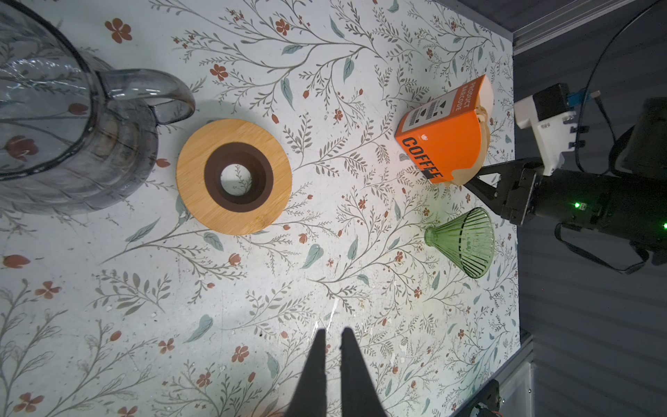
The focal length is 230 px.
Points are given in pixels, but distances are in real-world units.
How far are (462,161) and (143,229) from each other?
1.217 feet

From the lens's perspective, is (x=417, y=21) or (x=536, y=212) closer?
(x=536, y=212)

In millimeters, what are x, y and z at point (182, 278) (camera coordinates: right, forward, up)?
(-140, 217, -61)

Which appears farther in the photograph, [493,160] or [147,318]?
[493,160]

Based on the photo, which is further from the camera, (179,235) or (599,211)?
(599,211)

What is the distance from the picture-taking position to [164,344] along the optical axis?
0.693 feet

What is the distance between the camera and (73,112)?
0.114 metres

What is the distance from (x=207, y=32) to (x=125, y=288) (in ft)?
0.749

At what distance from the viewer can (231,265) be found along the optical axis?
0.239 meters

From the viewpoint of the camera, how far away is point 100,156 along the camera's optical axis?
0.137m

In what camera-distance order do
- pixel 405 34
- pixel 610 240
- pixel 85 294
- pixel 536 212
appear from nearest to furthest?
pixel 85 294
pixel 536 212
pixel 405 34
pixel 610 240

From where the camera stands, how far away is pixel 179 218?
215mm

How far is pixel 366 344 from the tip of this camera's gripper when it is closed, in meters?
0.278

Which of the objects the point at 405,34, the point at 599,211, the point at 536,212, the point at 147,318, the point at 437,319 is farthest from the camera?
the point at 437,319

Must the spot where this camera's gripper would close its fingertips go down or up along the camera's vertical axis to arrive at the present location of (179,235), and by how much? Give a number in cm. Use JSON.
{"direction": "up", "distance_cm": 2.8}

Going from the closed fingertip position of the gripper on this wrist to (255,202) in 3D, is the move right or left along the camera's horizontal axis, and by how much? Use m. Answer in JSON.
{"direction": "left", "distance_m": 0.074}

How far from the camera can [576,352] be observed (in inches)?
22.59

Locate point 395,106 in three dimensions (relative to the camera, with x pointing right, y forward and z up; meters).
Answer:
(0.093, 0.354, 0.144)

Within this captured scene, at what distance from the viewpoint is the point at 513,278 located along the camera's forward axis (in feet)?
1.881

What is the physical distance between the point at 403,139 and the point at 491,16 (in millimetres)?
427

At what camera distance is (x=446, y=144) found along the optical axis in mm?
312

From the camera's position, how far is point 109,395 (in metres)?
0.192

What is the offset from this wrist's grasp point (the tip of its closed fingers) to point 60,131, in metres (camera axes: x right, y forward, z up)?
(-0.131, 0.019, 0.086)

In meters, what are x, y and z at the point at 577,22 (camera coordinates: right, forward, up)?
(0.532, 0.511, 0.381)

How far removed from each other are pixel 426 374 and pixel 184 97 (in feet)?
1.623

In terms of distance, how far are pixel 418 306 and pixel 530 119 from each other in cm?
29.2

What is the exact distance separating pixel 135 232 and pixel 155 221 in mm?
16
